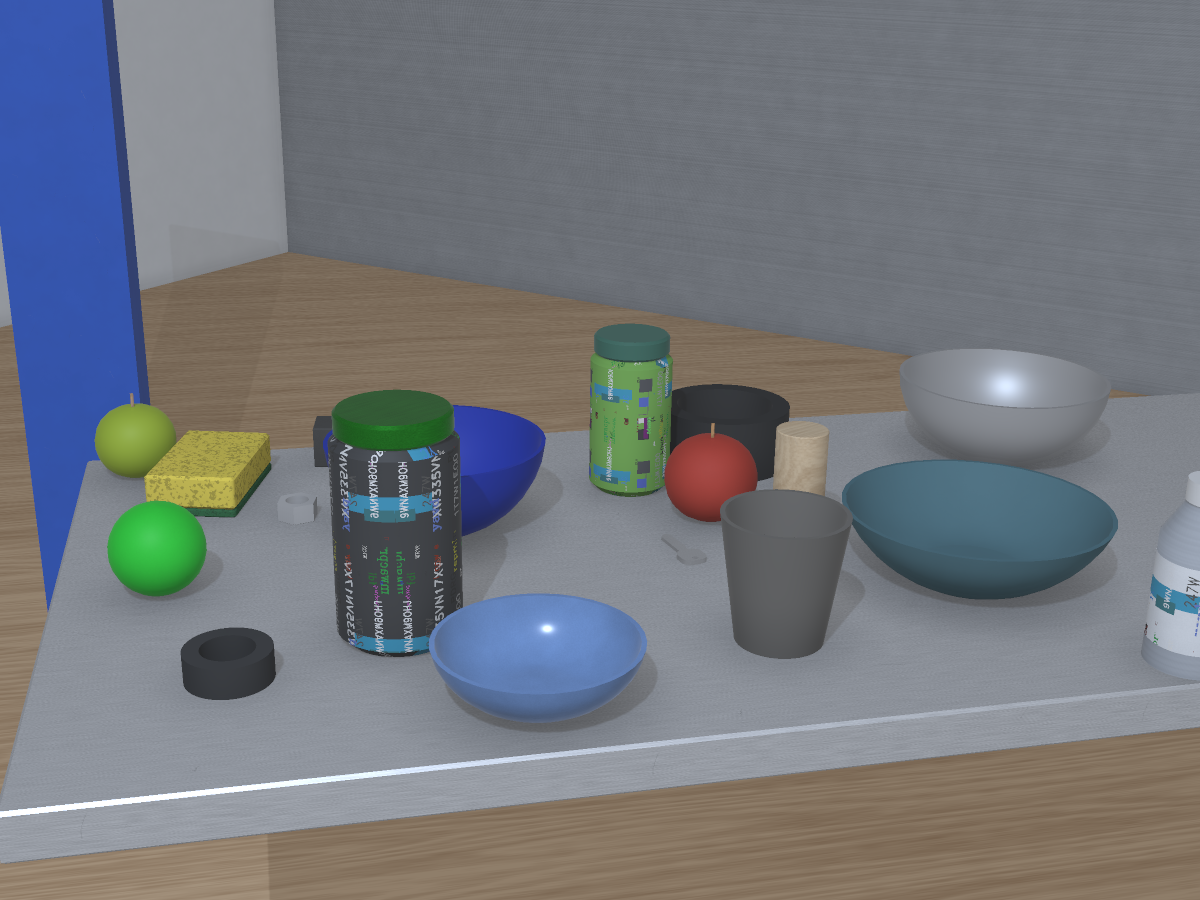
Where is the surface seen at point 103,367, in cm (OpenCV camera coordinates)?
(-67.5, -11.2, 205.0)

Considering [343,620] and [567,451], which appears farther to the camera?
[567,451]

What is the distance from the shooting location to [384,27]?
4.475 meters

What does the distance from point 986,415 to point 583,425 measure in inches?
87.44

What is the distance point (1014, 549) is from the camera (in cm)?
103.9

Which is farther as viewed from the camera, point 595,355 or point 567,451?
point 567,451

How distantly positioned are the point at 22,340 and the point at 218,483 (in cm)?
107.7

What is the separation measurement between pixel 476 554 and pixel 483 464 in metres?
0.113

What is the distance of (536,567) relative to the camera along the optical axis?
1012 millimetres

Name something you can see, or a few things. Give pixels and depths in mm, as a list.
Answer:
- key (684, 552): 1030 mm
- cup (783, 569): 865 mm

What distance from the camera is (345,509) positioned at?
861 mm

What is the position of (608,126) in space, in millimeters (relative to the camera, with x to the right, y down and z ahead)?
(24, -896, 4175)

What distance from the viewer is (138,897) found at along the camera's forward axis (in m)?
1.750

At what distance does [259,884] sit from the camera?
1777 mm

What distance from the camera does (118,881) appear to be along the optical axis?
5.834 ft

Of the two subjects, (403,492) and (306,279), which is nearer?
(403,492)

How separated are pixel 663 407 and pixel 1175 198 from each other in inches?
106.96

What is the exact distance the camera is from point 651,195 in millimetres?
4166
